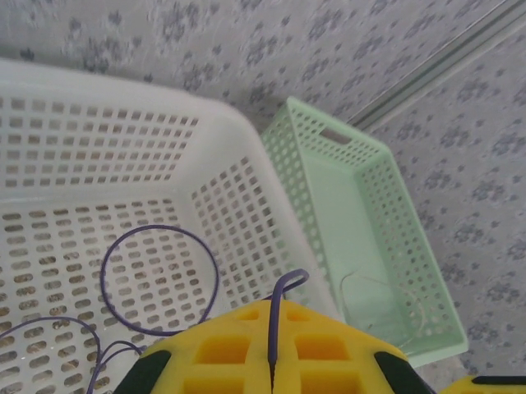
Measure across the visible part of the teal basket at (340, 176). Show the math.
Real span: about 34.4 cm
Opposite edges: (307, 105), (425, 362)
Apparent span = sqrt((425 - 307)^2 + (362 - 105)^2) = 283 px
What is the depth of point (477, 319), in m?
0.602
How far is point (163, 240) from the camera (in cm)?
30.3
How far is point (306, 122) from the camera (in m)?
0.467
